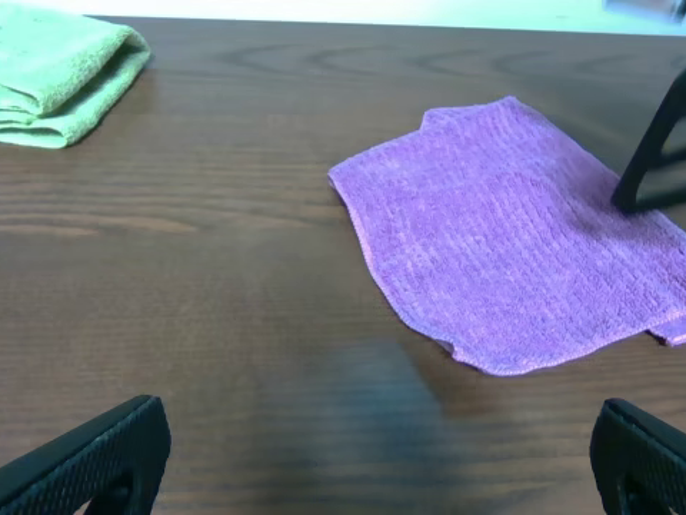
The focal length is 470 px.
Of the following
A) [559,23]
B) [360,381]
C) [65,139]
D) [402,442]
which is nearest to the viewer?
[402,442]

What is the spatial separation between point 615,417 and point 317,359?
0.181 metres

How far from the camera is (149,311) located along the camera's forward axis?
0.880 feet

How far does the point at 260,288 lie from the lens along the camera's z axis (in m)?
0.282

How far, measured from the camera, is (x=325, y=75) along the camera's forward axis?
470mm

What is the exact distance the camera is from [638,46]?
1.878ft

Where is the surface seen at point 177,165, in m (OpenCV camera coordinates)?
(-0.124, -0.069, 0.359)

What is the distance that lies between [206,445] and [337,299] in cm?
10.5

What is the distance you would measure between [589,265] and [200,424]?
252mm

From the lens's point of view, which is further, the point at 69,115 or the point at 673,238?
the point at 69,115

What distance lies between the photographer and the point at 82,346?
25.1 cm

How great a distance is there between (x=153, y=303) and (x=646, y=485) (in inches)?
9.98

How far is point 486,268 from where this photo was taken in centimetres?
29.8

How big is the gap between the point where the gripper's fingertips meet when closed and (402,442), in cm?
13.9

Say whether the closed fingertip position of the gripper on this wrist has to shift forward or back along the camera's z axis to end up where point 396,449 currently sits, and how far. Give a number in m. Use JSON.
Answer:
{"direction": "forward", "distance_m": 0.123}

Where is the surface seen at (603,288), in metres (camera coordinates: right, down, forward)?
(0.167, 0.020, 0.284)

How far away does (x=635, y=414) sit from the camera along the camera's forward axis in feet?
0.263

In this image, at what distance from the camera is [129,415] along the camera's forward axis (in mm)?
86

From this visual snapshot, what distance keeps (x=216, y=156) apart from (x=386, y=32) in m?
0.305

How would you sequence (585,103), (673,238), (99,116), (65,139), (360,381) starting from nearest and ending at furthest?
1. (360,381)
2. (673,238)
3. (65,139)
4. (99,116)
5. (585,103)

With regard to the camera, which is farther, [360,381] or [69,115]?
[69,115]

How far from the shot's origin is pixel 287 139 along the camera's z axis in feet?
1.273

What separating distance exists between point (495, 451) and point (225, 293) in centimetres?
17.0

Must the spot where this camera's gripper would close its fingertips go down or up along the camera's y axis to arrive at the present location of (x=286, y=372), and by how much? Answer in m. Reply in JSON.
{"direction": "down", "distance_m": 0.026}

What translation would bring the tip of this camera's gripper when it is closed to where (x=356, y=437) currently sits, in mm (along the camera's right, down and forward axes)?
(1, 52, 127)

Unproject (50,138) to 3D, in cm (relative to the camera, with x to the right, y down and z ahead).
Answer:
(-22.1, -9.1, 36.6)

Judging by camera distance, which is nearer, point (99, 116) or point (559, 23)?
point (99, 116)
